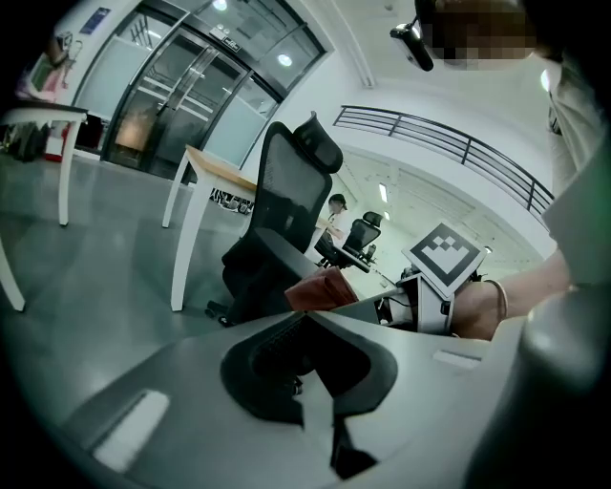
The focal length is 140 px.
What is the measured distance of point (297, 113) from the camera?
7.978ft

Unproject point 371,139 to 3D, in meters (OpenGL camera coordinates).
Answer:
(1.329, 2.027, -2.357)

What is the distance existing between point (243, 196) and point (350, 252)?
1337 millimetres

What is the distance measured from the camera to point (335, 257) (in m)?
1.61

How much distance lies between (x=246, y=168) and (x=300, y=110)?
5.535ft

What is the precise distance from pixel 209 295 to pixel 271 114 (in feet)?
11.03

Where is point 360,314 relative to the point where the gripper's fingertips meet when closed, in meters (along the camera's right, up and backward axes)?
(0.054, -0.027, -0.035)

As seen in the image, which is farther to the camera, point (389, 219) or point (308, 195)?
point (389, 219)

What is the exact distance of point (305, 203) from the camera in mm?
692

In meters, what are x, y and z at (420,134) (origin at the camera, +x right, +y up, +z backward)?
(2.230, 2.086, -1.942)

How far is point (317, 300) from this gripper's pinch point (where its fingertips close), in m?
0.08

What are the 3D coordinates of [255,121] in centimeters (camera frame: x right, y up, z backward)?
(-96.4, 238.5, -229.0)

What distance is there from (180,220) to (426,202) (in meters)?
4.87

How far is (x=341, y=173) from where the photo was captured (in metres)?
4.52

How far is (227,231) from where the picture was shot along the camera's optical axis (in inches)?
66.00

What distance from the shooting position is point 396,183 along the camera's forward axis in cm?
318.7

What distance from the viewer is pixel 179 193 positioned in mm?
1715

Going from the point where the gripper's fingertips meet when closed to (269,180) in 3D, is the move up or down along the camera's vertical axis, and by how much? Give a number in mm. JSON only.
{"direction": "up", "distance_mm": 273}

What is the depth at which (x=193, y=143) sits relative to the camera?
1.81 meters

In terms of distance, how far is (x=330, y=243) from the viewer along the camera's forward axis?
1.60 metres

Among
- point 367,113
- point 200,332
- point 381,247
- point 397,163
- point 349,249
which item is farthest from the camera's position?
point 381,247

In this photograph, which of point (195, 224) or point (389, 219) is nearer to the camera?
point (195, 224)

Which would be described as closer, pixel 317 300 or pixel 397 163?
pixel 317 300

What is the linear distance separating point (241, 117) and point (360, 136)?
2.37 m

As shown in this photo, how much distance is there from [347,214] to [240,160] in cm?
242.0

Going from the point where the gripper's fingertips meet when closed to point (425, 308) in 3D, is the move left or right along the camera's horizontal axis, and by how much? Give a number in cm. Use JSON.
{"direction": "right", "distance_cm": 9.9}

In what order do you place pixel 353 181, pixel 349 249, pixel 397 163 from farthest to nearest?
1. pixel 353 181
2. pixel 397 163
3. pixel 349 249
